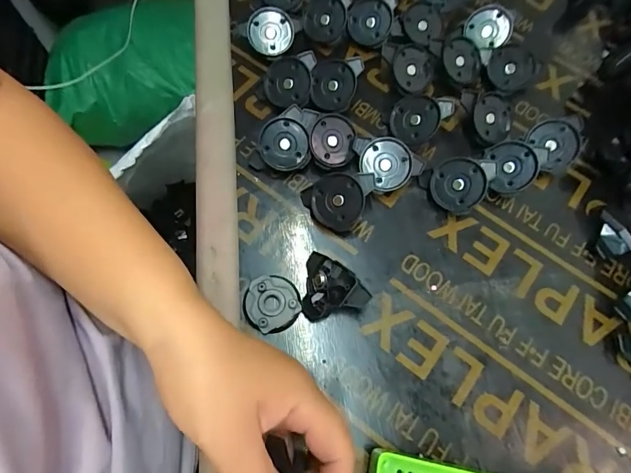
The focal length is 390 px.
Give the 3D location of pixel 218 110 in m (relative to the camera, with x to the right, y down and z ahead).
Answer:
(-0.082, -0.107, 0.329)

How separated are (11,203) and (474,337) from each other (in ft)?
1.057

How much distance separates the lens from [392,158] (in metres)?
0.318

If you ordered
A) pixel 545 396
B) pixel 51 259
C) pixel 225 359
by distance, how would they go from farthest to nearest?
1. pixel 545 396
2. pixel 51 259
3. pixel 225 359

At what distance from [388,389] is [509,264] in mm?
140

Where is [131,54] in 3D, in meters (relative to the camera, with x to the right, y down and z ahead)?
(-0.459, -0.452, 0.970)

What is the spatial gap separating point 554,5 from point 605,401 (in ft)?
1.299

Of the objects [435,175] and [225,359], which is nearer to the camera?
[225,359]

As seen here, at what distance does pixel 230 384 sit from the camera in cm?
20.2

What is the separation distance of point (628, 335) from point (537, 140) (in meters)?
0.168

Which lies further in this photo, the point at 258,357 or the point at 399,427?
the point at 399,427

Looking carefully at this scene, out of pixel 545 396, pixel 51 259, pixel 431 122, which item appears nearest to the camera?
pixel 51 259

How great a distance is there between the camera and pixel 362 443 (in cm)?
26.3

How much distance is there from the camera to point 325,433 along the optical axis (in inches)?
8.20

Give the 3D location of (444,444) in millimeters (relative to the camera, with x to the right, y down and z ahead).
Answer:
(87, 141, 264)

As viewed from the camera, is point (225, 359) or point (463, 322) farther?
point (463, 322)

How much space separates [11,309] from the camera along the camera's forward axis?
21.0 cm

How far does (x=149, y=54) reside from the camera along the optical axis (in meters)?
0.972

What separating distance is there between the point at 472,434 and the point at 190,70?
3.276 feet

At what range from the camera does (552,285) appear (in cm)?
30.6

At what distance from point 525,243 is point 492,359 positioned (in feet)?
0.330

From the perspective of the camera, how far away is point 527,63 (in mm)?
358

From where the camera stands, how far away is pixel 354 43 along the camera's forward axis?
38.0cm
